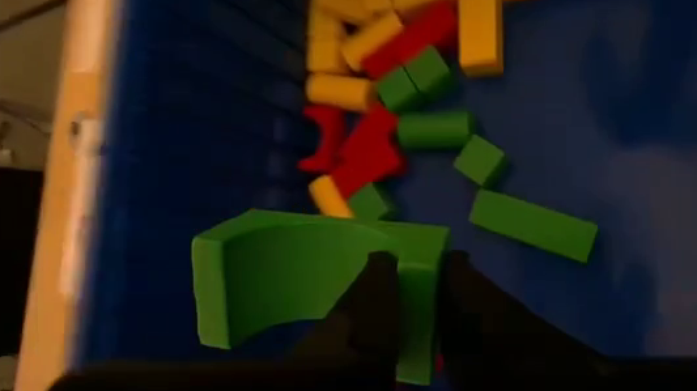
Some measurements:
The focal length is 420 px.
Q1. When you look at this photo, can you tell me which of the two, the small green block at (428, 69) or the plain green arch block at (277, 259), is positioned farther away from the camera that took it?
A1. small green block

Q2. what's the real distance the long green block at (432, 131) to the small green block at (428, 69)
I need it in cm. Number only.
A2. 5.2

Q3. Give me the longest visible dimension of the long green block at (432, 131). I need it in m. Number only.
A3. 0.063

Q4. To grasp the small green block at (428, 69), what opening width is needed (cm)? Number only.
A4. 3.2

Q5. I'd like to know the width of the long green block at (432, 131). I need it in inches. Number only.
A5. 1.2

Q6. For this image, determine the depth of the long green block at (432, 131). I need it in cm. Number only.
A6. 34.9

